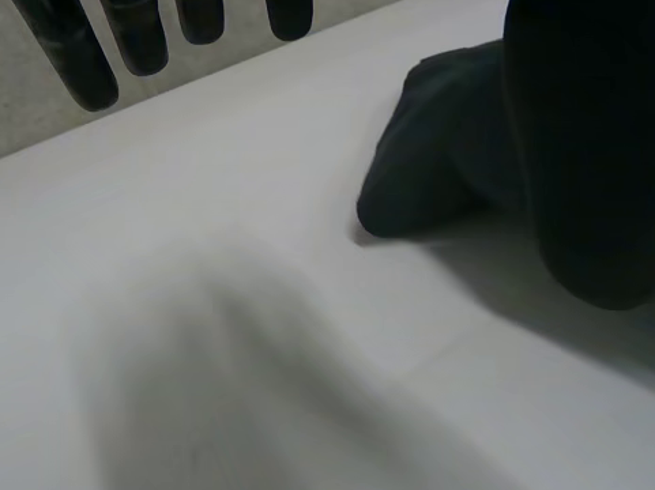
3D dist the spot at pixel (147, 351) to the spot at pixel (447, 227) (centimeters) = 15.4
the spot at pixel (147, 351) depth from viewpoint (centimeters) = 24.3
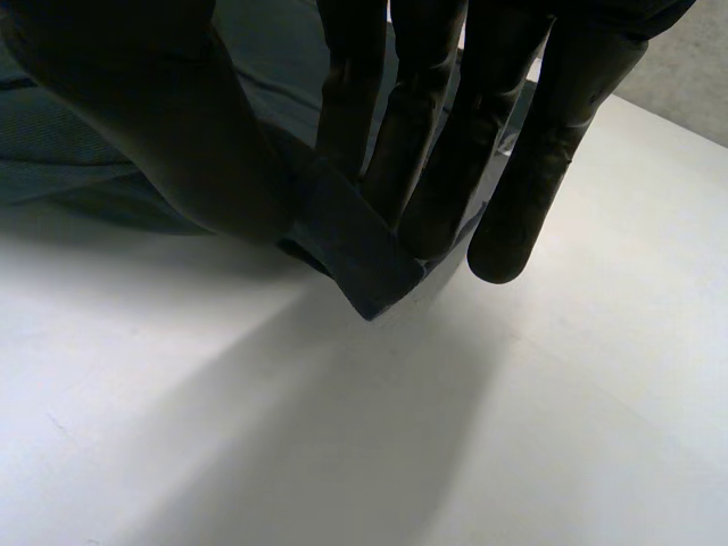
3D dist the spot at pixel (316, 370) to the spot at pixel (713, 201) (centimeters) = 43.2
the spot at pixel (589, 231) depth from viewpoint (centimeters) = 29.9
